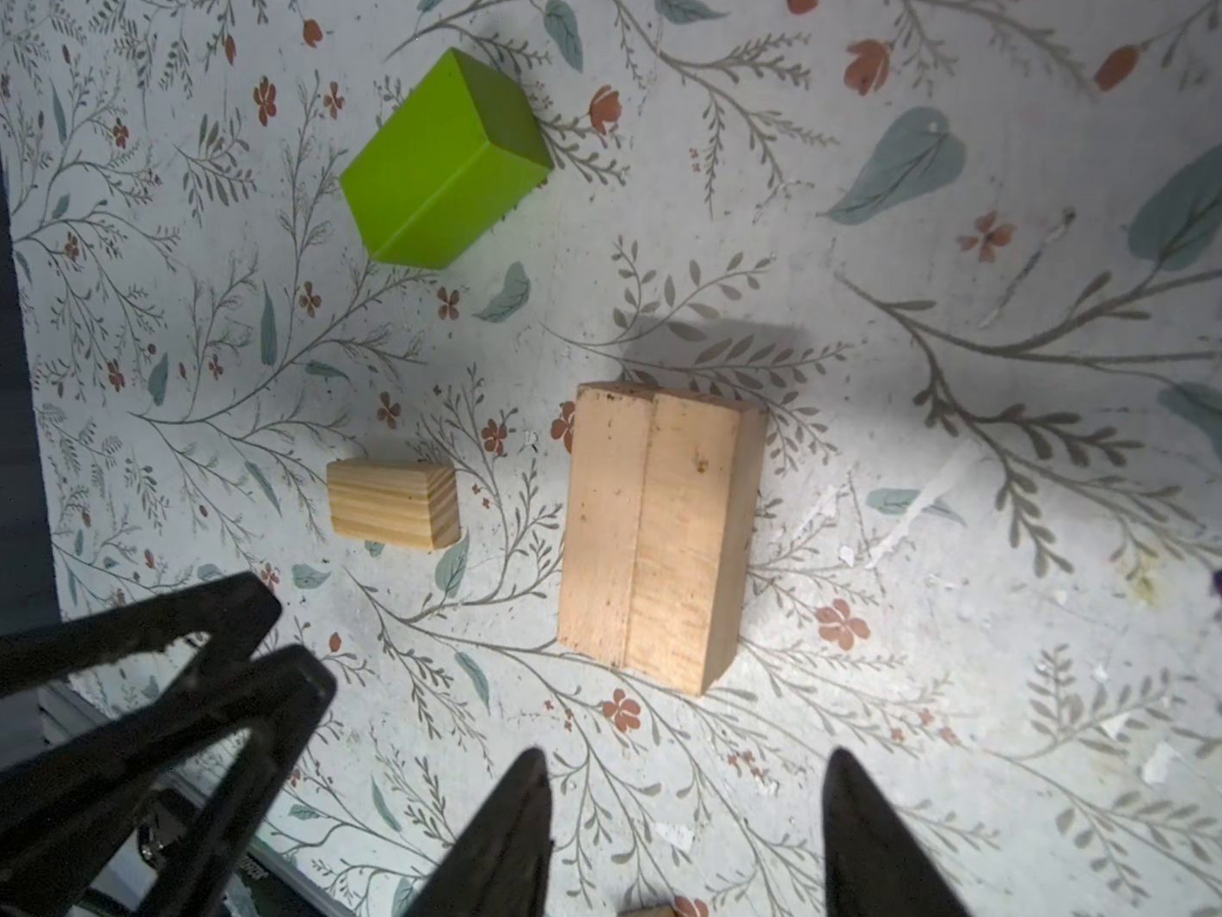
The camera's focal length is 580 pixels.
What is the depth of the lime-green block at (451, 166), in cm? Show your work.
Real span ~ 7.0 cm
Edge pixels: (373, 260), (519, 87)
Span in pixels = sqrt((519 - 373)**2 + (260 - 87)**2) = 226 px
Depth = focal length * real span / span in pixels = 580 * 7.0 / 226 = 18.0 cm
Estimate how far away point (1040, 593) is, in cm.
14.3
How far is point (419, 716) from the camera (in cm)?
25.9
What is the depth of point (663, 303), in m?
0.177
